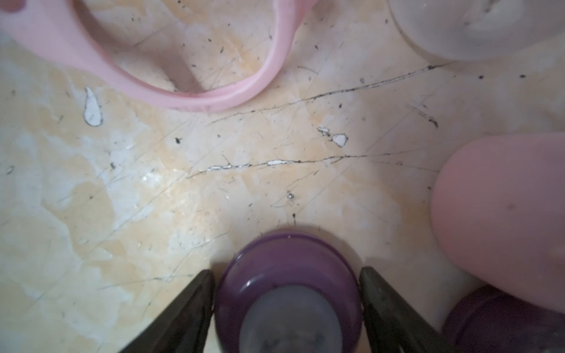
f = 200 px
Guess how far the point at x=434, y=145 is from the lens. Around 9.9 cm.
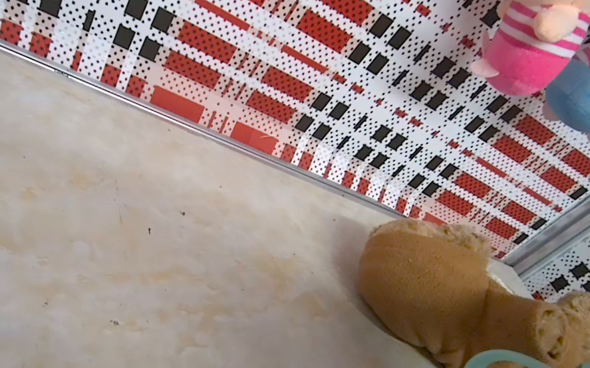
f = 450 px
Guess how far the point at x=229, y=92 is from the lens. Around 57.4 cm.
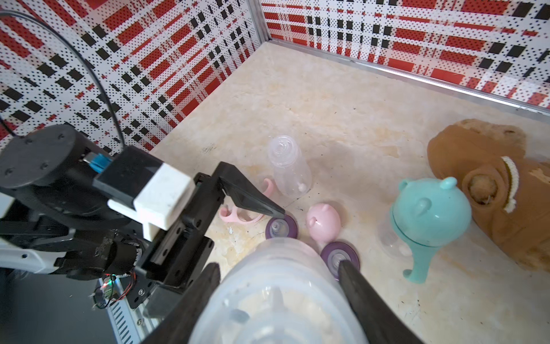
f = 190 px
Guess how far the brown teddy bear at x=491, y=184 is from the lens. Around 24.7 cm.
